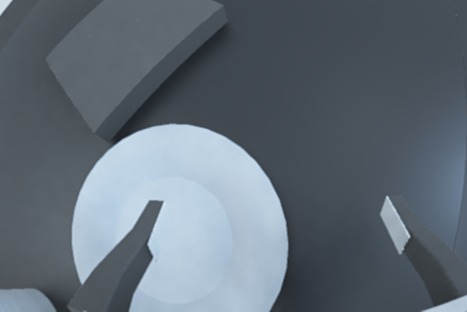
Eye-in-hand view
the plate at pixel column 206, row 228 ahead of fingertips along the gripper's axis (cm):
2.8
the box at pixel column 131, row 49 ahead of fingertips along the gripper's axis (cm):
13.0
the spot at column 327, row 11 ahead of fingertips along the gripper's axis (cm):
17.1
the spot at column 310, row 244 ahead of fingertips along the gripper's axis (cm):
1.8
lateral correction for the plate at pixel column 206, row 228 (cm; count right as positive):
-4.5
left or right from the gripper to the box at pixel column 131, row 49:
left
